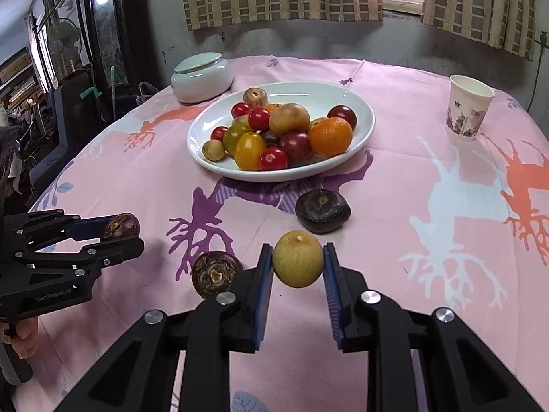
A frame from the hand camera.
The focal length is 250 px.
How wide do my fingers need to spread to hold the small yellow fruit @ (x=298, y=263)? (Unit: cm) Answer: 2.3cm
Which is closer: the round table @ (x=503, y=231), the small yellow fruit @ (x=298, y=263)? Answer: The small yellow fruit
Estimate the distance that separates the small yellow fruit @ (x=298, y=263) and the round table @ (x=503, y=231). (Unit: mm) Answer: 225mm
